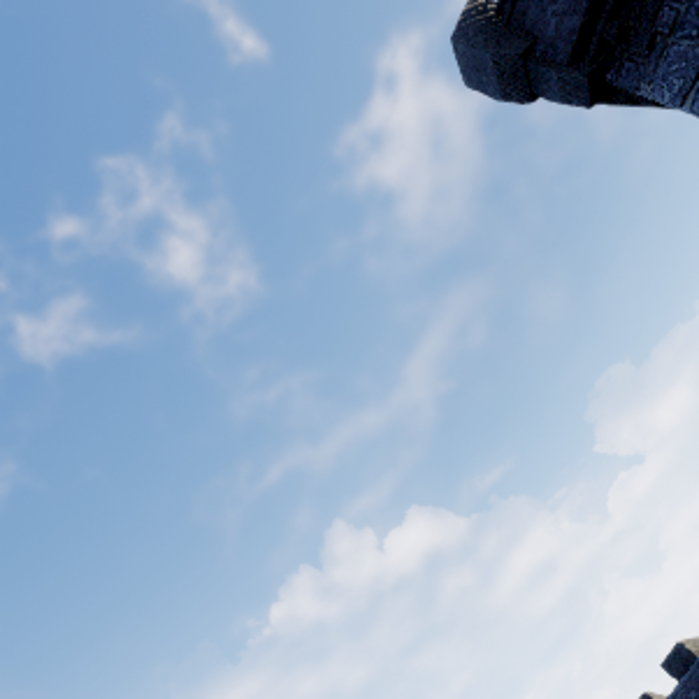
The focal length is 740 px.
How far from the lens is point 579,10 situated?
14421mm

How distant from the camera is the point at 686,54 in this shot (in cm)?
1358

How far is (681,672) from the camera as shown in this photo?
2381cm

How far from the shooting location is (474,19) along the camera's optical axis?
1606cm

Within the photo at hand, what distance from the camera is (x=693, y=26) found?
528 inches

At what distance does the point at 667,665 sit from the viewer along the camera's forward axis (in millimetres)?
24136

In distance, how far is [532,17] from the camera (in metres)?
15.2

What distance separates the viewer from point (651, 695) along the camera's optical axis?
81.9ft

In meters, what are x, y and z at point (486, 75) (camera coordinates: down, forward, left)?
(-5.76, 16.11, -2.89)

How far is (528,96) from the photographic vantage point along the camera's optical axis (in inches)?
630

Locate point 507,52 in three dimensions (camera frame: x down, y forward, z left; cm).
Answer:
(-590, 1523, -315)
